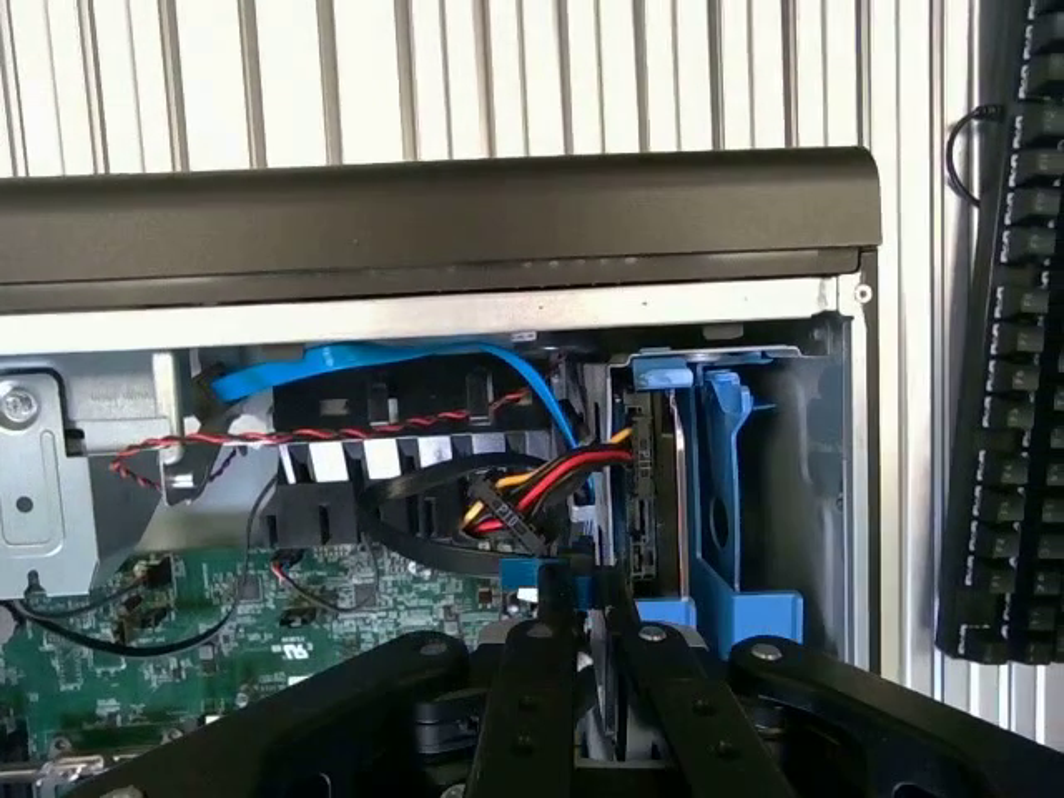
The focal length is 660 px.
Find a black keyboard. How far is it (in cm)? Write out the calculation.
Location: (1003, 541)
Endpoints: (999, 127), (999, 662)
Apparent size = 662 − 127 = 535 px
True size ≈ 28.2 cm
Distance from the camera = focal length × true size / apparent size = 660 × 28.2 / 535 = 34.8 cm
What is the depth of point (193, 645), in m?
0.33
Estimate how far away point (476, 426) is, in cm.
24.9
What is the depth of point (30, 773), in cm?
32.7
